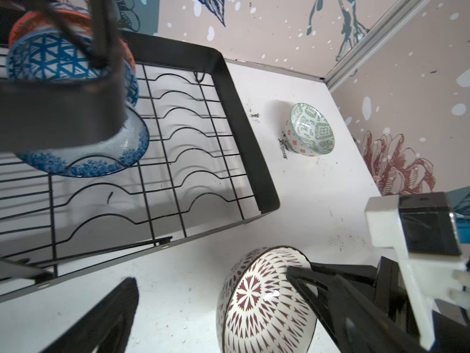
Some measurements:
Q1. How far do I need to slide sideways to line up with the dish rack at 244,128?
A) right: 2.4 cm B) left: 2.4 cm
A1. A

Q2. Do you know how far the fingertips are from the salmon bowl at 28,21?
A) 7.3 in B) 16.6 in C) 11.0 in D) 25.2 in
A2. C

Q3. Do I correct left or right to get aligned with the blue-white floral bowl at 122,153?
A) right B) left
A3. B

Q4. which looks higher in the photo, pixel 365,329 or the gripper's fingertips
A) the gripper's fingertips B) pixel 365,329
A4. A

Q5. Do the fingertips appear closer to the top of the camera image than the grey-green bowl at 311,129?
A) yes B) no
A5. B

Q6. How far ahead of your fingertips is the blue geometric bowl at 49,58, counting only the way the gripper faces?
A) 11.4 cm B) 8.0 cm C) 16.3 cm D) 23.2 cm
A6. C

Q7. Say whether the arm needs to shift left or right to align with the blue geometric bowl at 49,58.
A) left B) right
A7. A

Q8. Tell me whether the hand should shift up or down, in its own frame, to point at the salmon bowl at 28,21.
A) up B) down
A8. A

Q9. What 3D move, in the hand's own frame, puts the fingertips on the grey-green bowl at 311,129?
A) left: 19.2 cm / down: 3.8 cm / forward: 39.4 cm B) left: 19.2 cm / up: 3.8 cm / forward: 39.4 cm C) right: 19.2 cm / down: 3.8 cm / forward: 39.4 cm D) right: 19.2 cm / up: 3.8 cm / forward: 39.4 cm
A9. C

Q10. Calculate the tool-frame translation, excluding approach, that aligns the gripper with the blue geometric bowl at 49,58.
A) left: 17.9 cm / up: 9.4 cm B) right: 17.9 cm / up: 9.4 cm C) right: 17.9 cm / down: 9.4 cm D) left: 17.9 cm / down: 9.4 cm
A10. A

